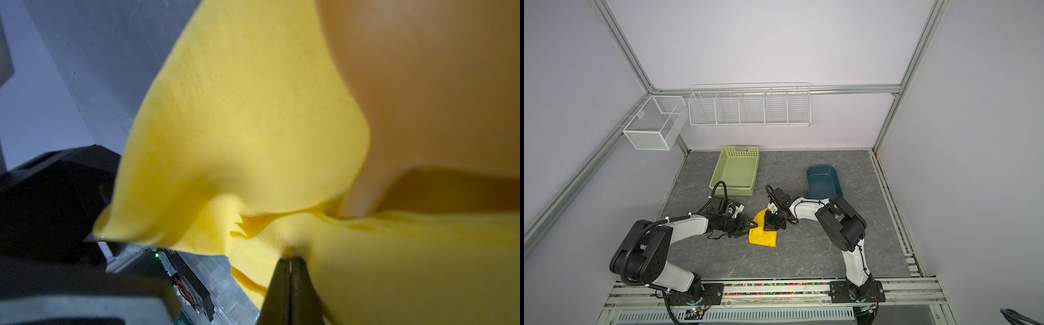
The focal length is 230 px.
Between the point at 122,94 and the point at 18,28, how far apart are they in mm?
347

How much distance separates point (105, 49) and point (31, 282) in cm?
13.6

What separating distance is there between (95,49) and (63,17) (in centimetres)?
6.8

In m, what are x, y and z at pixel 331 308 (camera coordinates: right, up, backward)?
(0.024, -0.045, -0.080)

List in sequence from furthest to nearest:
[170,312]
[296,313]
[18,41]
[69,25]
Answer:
[18,41]
[69,25]
[170,312]
[296,313]

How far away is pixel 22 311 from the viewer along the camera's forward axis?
8.3 centimetres

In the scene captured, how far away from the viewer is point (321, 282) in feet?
0.260

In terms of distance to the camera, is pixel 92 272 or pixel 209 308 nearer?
pixel 92 272

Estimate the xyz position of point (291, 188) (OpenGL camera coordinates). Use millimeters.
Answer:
(11, -8, -76)

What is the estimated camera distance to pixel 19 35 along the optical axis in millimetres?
382

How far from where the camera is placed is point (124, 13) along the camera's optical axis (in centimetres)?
11.5

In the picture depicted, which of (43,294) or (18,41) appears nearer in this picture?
(43,294)

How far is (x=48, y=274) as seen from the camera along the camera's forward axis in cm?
8.7

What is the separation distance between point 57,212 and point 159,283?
0.083 metres

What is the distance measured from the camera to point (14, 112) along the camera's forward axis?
0.436 m

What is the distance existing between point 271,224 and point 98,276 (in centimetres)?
5.9

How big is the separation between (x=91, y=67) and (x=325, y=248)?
246 mm

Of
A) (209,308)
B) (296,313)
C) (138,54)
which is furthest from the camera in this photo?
(209,308)

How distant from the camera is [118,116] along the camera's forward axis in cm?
23.1

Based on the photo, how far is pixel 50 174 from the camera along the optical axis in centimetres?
13.2

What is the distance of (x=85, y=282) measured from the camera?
0.284 ft

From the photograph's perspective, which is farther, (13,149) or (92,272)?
(13,149)

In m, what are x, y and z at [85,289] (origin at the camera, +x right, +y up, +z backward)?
(-0.054, -0.037, -0.085)
